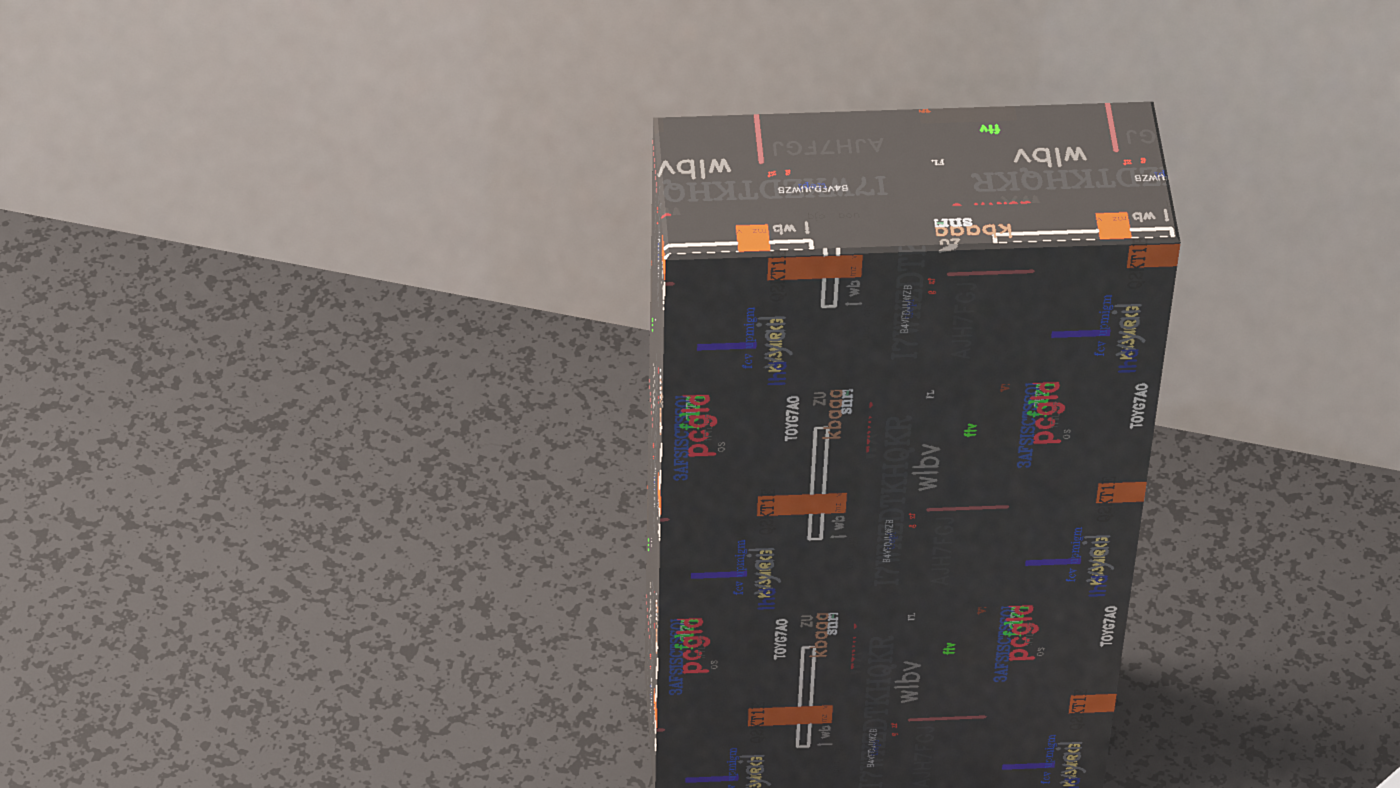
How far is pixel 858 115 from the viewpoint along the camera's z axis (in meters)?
0.822

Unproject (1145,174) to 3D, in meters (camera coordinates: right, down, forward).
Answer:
(0.082, -0.040, 0.813)

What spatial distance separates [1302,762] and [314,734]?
0.683 feet

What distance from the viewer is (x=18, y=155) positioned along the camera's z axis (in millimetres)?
1019

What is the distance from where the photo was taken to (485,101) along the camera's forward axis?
3.184 feet

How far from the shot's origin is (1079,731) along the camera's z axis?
2.983 feet

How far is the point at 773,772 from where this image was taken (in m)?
0.913

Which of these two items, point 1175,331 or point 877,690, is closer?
point 877,690

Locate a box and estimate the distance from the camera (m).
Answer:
(899, 440), 0.838 m

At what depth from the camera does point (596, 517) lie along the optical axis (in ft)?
3.196

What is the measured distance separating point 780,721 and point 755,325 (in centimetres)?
11.9

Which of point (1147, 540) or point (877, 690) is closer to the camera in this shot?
point (877, 690)

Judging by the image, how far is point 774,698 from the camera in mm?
894

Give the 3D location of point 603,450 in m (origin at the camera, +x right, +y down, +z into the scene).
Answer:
(-0.022, 0.013, 0.987)

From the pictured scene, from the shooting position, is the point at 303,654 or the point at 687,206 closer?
the point at 687,206

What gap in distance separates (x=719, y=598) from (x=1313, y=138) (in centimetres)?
16.3

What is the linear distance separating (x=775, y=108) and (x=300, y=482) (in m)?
0.135

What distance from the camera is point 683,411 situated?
2.717 feet
